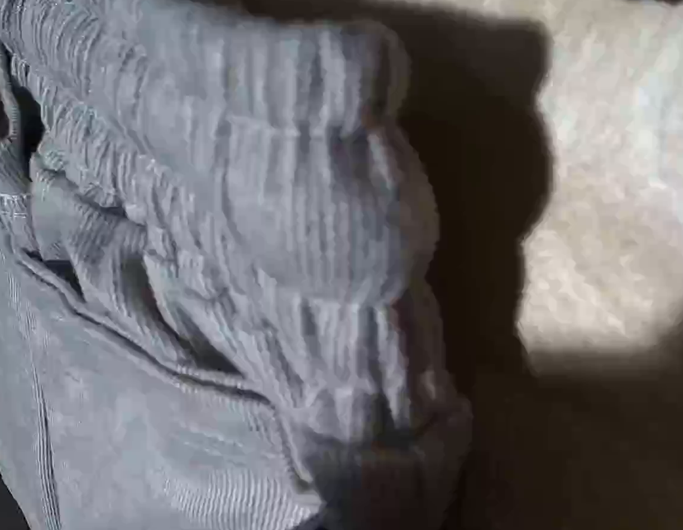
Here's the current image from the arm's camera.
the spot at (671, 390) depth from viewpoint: 0.067 m
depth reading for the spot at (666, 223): 0.065 m
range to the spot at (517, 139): 0.078 m
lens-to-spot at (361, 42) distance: 0.066 m
